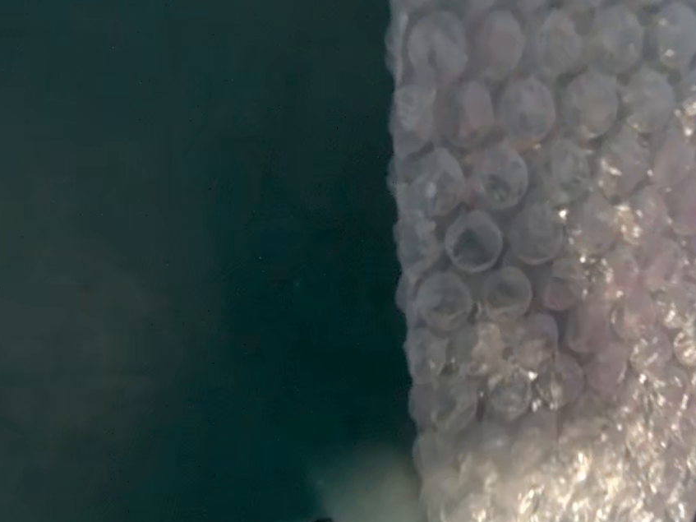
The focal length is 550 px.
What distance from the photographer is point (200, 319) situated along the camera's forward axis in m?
0.097

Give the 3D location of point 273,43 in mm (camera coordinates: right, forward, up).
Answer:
(-10, 82, 29)

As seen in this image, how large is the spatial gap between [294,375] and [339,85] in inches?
1.78

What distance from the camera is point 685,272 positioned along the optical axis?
0.089 metres

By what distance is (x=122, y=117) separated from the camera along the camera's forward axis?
3.40 inches

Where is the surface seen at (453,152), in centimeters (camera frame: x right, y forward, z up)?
(1.6, 8.3, 1.5)

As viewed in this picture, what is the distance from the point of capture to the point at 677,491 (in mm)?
106

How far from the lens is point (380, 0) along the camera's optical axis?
0.258 ft

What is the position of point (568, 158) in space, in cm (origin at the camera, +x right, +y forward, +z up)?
(3.5, 8.2, 1.5)

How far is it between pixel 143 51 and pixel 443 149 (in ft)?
0.138

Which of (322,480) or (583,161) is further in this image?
(322,480)

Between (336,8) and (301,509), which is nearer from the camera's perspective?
(336,8)

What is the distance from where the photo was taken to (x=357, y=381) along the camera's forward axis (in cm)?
10.1

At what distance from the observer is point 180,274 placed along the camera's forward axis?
9.4 cm

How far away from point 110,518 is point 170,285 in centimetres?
3.9

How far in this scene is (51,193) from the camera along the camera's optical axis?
9.0 centimetres

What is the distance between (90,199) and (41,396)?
29mm

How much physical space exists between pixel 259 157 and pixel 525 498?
76 mm

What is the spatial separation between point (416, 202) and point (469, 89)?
0.061ft

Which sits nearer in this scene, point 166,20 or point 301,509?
point 166,20

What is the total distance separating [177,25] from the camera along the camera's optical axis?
3.23 inches
